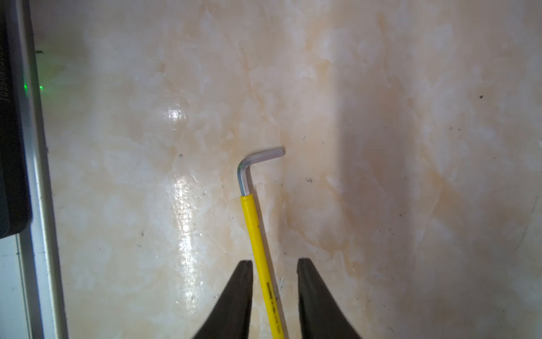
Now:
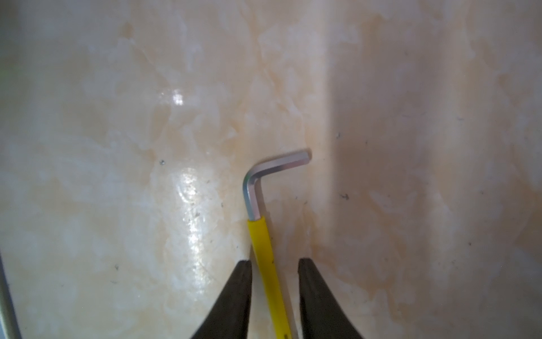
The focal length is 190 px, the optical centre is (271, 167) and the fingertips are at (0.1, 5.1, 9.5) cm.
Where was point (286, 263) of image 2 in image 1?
[268, 230]
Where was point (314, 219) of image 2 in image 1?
[288, 196]
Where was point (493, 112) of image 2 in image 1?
[406, 122]
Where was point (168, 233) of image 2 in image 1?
[183, 207]
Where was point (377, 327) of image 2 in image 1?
[337, 281]
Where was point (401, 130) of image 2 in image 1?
[346, 134]
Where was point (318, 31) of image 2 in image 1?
[288, 70]
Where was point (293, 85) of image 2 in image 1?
[272, 104]
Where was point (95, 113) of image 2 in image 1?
[135, 121]
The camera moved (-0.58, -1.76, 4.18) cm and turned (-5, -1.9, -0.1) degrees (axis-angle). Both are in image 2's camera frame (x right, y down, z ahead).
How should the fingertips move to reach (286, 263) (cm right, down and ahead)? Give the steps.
Match in image 1: (268, 230)
Lens distortion: small
With the camera's turn undone = (268, 230) rotated by (5, 1.9, 0.1) degrees = (274, 212)
Parallax in y = 212 - 263 = -51 px
Pixels from centre = 212 - 167 = 45 px
Depth = (focal length × move down - pixels from centre × move ahead) / parallax = (190 × (-1.76) - 45 × 4.18) / (-51) = (-334.4 - 188.1) / (-51) = -522.5 / (-51) = 10.2 cm
Right of the camera ≈ 0.8 cm
Down from the camera ≈ 4.8 cm
Offset = (right, down, depth) - fingertips = (0.8, 4.8, 10.2) - (0.1, 5.1, 9.5) = (0.7, -0.3, 0.7) cm
Between the fingers? maybe
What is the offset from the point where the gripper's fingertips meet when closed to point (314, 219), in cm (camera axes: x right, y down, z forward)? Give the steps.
Match in image 1: (288, 196)
Lens distortion: small
With the camera's turn undone = (288, 196) rotated by (5, 1.9, 0.1) degrees = (294, 179)
Parallax in y = 179 - 219 = -40 px
Pixels from centre = 179 - 167 = 12 px
Depth = (focal length × move down - pixels from centre × move ahead) / parallax = (190 × (-1.76) - 12 × 4.18) / (-40) = (-334.4 - 50.16) / (-40) = -384.56 / (-40) = 9.6 cm
Right of the camera ≈ 2.1 cm
Down from the camera ≈ 2.4 cm
Offset = (right, down, depth) - fingertips = (2.1, 2.4, 9.6) - (0.1, 5.1, 9.5) = (2.0, -2.7, 0.1) cm
Between the fingers? no
